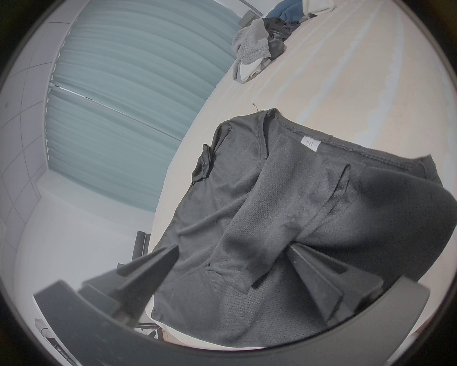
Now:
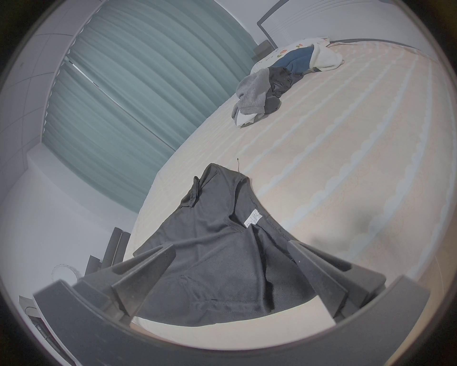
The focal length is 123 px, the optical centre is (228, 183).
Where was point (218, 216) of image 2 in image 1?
[244, 171]
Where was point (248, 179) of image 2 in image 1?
[276, 110]
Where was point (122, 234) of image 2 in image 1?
[146, 237]
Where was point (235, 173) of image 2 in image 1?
[255, 114]
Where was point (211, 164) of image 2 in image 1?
[221, 124]
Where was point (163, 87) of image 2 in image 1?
[155, 81]
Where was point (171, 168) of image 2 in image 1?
[180, 156]
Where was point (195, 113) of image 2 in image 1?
[194, 100]
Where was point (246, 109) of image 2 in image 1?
[248, 56]
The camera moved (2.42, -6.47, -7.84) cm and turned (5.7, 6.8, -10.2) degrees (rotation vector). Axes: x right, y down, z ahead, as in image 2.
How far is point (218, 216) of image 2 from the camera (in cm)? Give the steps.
Same point in image 1: (244, 171)
Lens distortion: small
With the camera's turn undone = (244, 171) rotated by (-5.7, -6.8, 10.2) degrees = (230, 185)
Shift in y = 185 − 216 = -31 px
Pixels from centre = 185 − 183 = 2 px
Depth = (focal length × move down − pixels from centre × move ahead) / shift = (123 × (-6.47) − 2 × (-7.84)) / (-31) = (-795.81 − (-15.68)) / (-31) = -780.13 / (-31) = 25.2 cm
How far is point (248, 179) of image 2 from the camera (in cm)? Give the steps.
Same point in image 1: (276, 110)
Lens distortion: too large to triangulate
Estimated depth ≈ 24.6 cm
